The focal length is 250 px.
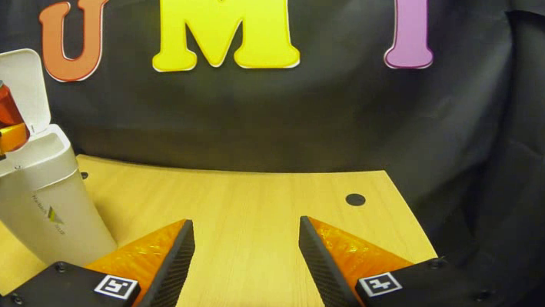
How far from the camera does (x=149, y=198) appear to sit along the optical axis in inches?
22.91

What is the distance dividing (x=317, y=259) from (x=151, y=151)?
26.39 inches

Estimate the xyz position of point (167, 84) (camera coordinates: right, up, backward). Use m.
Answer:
(-0.256, 0.188, -0.540)

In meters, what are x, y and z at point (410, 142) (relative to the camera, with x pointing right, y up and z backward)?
(0.410, 0.021, -0.646)

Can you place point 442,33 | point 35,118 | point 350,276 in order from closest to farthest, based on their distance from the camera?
1. point 350,276
2. point 35,118
3. point 442,33

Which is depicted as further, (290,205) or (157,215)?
(290,205)

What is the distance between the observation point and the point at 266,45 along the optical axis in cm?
48.8

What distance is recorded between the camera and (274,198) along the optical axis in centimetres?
63.1

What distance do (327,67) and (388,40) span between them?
0.576 ft

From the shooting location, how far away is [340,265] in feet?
0.33

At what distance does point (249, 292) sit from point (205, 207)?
275 millimetres

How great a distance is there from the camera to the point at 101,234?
1.126 ft

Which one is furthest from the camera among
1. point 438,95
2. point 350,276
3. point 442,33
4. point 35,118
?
point 438,95

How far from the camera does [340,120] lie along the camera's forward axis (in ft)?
1.98

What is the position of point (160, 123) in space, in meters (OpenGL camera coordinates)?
(-0.299, 0.085, -0.604)

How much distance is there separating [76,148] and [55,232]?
1.821 feet

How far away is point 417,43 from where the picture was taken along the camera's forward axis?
0.47 meters

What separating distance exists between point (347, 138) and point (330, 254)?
0.57m

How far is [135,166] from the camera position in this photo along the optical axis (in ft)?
2.31

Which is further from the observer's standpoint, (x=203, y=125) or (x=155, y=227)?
(x=203, y=125)

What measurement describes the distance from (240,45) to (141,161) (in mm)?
513

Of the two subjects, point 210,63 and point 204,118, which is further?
point 204,118

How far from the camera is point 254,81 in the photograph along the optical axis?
1.753 feet
